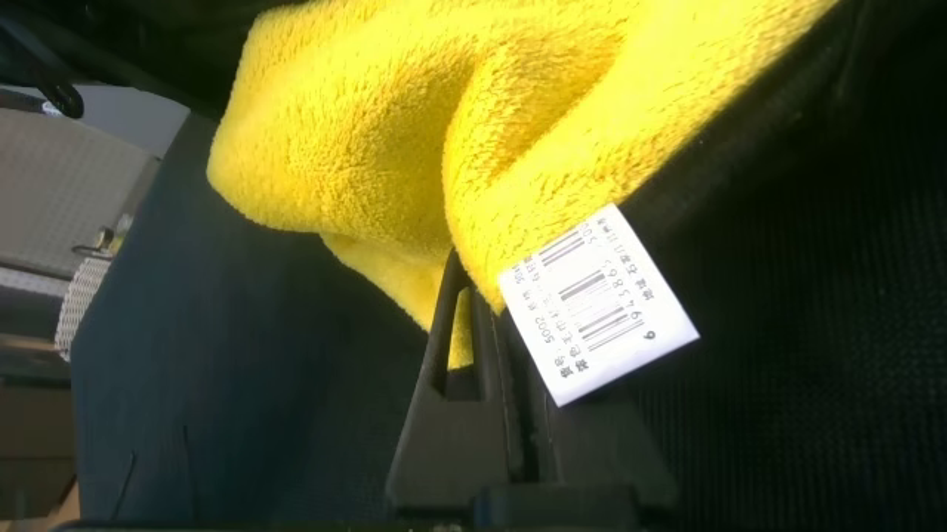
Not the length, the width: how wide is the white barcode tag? 0.9 inches.
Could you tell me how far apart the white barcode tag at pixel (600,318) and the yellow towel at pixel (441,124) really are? 2.6 inches.
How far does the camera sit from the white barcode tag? 3.0 inches.
